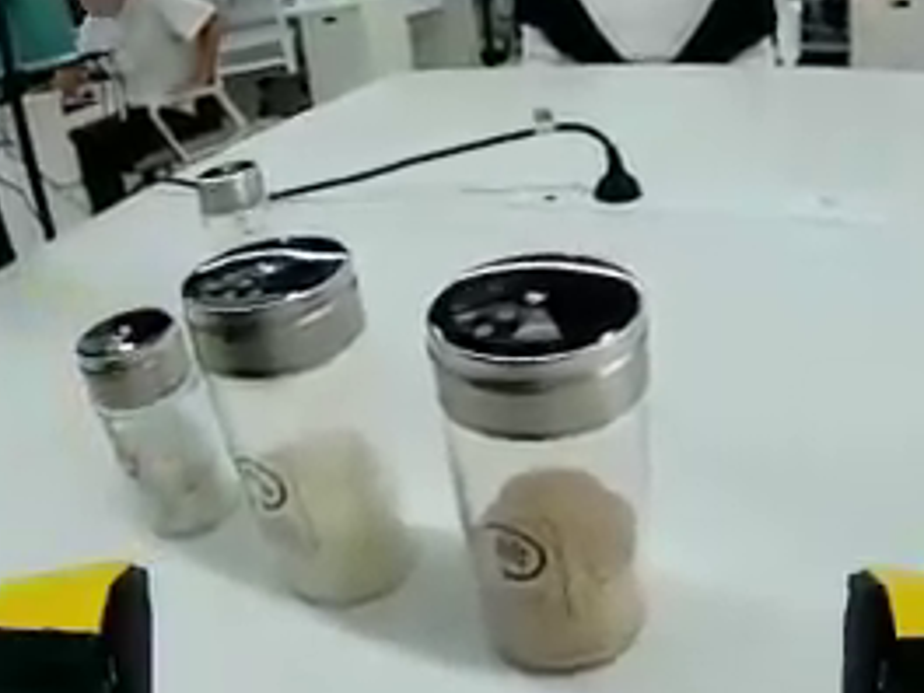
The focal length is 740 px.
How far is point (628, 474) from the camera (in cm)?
17.8
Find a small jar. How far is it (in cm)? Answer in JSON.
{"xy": [540, 355], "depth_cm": 15.6}
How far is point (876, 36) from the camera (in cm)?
235.7
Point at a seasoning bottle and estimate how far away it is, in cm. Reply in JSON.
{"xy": [134, 355], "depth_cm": 24.3}
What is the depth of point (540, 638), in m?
0.195
